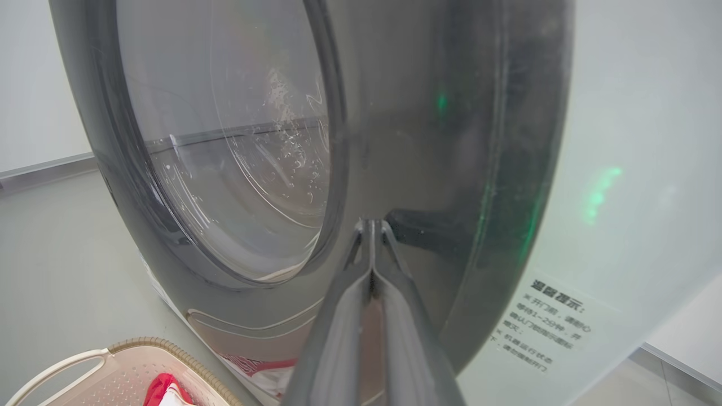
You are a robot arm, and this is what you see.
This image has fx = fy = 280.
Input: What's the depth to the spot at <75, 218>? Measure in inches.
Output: 26.9 in
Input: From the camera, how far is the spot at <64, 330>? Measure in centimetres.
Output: 46.4 cm
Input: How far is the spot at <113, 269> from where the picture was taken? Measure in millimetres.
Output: 591 mm
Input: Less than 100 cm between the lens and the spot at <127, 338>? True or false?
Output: True
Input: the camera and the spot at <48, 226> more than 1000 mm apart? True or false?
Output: False
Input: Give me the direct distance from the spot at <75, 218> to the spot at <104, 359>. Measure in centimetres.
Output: 55.5 cm
